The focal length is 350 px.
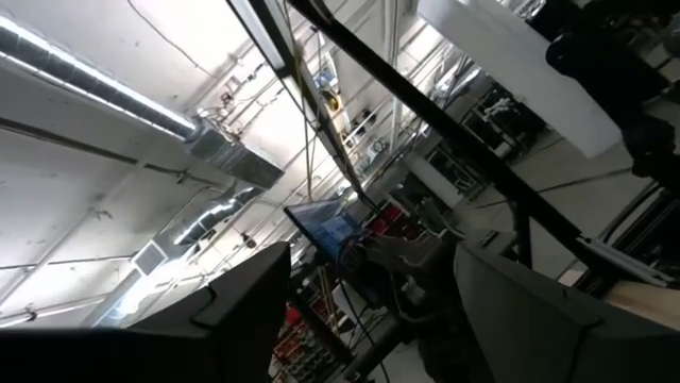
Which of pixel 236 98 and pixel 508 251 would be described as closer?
pixel 508 251

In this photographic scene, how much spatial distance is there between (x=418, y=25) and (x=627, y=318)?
5080 mm

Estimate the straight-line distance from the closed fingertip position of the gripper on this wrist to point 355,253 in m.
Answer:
0.538

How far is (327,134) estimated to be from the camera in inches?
139.37

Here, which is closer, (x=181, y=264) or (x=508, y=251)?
(x=508, y=251)

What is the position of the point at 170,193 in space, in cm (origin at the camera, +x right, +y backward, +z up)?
(-185.3, -367.6, 1.9)

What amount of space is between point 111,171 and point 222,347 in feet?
11.145

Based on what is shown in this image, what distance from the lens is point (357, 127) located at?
538.8 centimetres

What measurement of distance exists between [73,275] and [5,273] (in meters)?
0.643

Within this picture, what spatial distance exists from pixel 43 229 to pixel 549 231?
3486 millimetres

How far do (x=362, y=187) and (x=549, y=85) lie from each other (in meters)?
2.756

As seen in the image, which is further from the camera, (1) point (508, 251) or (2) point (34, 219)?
(2) point (34, 219)

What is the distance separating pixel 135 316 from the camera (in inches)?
173.76

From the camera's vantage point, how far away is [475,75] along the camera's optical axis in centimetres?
520.9

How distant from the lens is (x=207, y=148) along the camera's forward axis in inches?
114.72

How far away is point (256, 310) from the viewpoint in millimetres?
76

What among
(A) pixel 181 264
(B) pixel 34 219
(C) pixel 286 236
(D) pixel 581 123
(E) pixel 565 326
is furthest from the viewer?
(C) pixel 286 236

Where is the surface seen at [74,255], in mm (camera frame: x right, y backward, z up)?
(-2533, -3213, -575)

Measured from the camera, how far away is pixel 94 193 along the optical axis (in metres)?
2.869

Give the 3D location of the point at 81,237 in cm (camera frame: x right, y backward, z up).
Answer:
(-240.2, -312.3, -39.3)

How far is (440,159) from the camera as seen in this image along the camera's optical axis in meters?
5.098

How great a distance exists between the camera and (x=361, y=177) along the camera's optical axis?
17.621 ft

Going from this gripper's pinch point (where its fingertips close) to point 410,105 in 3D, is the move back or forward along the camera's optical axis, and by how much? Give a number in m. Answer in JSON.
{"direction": "forward", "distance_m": 0.623}

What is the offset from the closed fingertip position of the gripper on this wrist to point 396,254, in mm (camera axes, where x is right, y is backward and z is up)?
(73, -425, -74)

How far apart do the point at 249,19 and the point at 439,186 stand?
398.6 centimetres

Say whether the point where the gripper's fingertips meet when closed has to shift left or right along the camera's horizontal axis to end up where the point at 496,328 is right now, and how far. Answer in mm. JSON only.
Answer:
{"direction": "right", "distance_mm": 27}

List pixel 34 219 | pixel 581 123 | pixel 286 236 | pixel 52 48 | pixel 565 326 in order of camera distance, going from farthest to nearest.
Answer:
pixel 286 236, pixel 581 123, pixel 34 219, pixel 52 48, pixel 565 326
